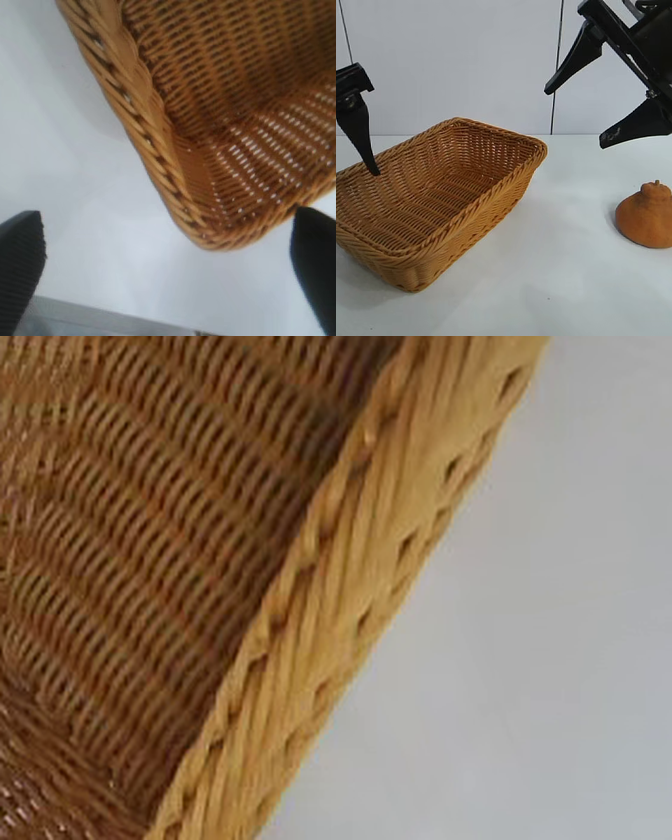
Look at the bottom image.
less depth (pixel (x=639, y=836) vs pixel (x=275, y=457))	Pixel (x=639, y=836)
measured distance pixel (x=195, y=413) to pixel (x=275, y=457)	3 centimetres
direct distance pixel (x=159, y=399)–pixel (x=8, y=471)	6 centimetres
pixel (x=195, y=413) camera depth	35 centimetres
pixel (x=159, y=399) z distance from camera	36 centimetres
